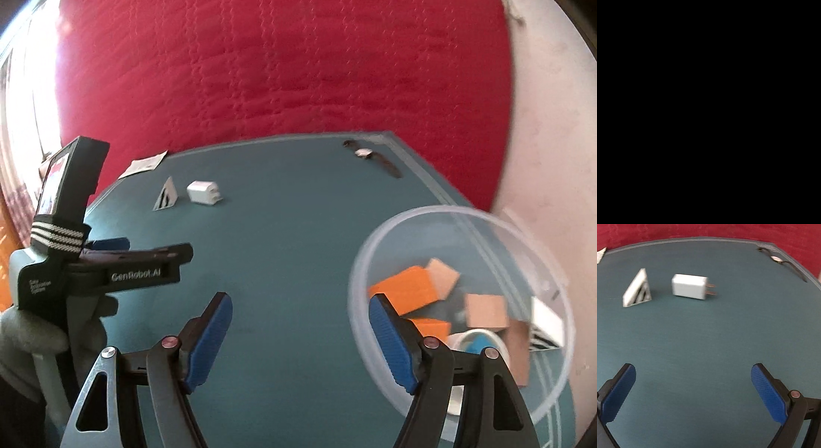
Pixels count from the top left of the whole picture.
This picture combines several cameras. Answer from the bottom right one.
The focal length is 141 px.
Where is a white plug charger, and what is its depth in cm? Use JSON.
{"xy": [690, 286], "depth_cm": 18.2}
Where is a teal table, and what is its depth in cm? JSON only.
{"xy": [693, 341], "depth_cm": 15.6}
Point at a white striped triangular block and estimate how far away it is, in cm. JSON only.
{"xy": [637, 290], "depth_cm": 17.7}
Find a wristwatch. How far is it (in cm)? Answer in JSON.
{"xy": [775, 259], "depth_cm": 31.5}
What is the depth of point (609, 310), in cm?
18.6
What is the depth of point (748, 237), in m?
0.426
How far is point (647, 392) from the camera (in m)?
0.118
